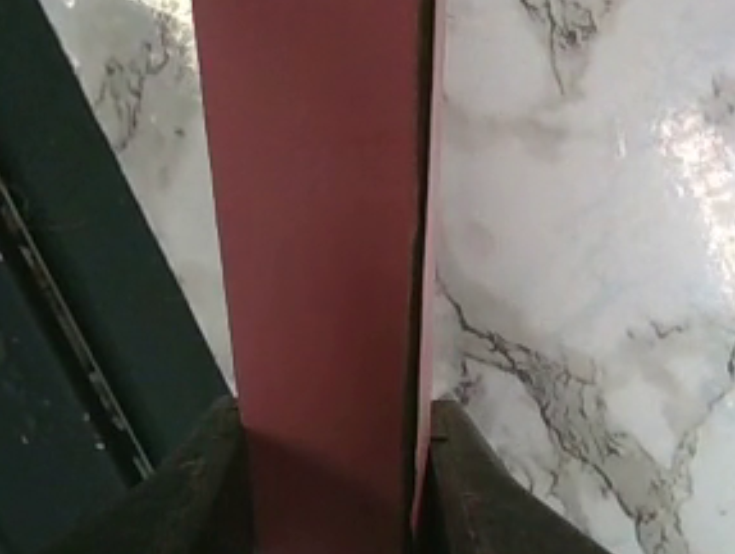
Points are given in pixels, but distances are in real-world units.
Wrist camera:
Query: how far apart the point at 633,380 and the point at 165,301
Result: Roughly 12.0 centimeters
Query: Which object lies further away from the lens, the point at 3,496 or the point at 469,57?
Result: The point at 3,496
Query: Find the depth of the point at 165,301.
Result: Roughly 25.8 centimeters
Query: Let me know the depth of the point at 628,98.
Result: Roughly 23.3 centimeters
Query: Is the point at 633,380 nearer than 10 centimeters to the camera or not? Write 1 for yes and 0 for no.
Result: 0
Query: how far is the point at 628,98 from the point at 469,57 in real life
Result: Roughly 3.8 centimeters
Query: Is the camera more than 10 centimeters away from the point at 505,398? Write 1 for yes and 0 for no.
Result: 1
